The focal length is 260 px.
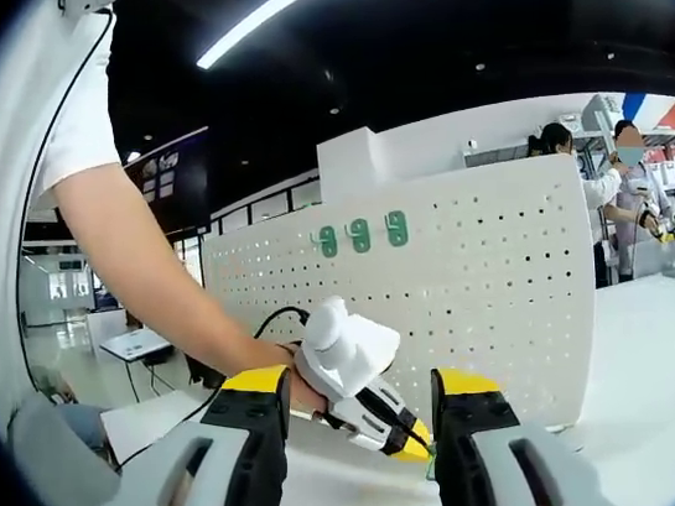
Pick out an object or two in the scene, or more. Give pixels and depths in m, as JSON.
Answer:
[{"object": "pegboard", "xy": [440, 290], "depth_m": 0.298}]

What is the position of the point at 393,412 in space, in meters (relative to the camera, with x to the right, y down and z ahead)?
(0.053, 0.162, 0.225)

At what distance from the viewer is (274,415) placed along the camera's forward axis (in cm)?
6.7

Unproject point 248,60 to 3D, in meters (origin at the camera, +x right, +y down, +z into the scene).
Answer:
(-0.823, -1.685, 1.748)

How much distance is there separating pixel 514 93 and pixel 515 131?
48.8 centimetres

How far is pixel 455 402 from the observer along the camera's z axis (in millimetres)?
69

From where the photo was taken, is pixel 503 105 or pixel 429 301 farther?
pixel 503 105

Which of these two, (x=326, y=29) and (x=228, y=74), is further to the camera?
(x=228, y=74)

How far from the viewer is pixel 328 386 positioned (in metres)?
0.194

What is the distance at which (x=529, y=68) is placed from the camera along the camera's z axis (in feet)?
5.264

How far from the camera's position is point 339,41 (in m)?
1.700

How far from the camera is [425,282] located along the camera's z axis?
30.8 centimetres

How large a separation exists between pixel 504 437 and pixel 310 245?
36.6 centimetres

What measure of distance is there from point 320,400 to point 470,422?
0.591 ft

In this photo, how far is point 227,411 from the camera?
6.6 cm

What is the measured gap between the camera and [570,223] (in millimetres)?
211

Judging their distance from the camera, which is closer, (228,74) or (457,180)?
(457,180)

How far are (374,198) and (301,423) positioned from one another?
0.406 m
